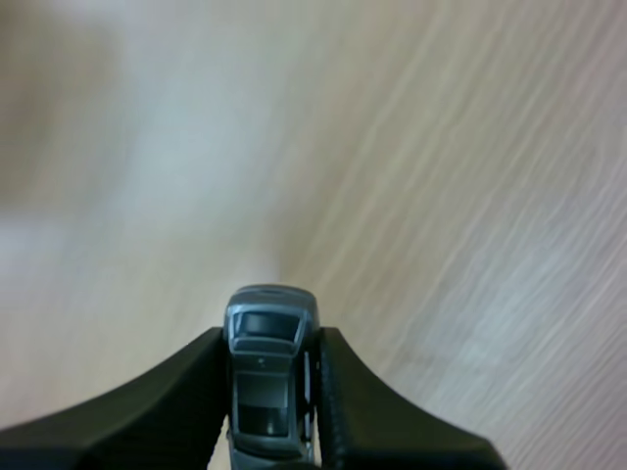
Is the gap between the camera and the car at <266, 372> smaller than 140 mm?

Yes

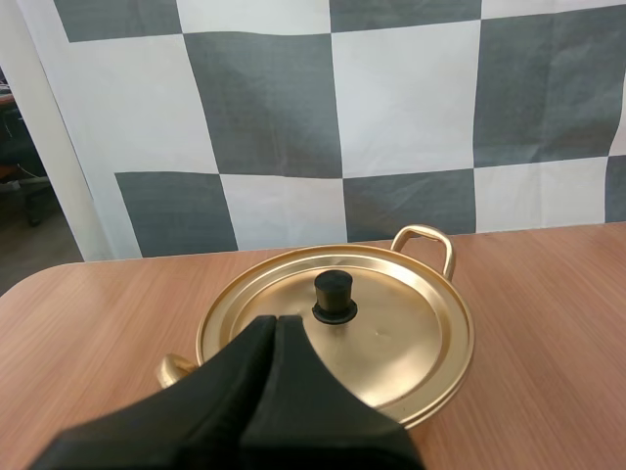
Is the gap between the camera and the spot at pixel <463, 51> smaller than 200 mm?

No

